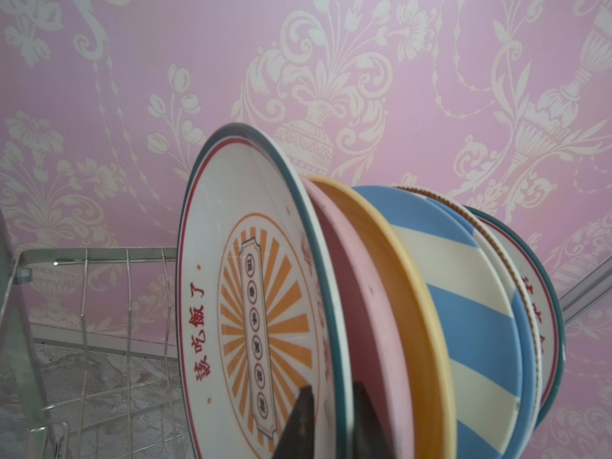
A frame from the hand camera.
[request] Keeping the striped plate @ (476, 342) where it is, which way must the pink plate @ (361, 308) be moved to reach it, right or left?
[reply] Right.
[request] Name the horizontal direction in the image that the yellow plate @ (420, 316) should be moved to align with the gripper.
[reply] Left.
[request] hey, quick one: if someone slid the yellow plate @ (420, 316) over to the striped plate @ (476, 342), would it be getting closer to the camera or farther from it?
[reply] Farther.
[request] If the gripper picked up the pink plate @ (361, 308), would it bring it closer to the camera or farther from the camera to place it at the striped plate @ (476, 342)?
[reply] Farther.
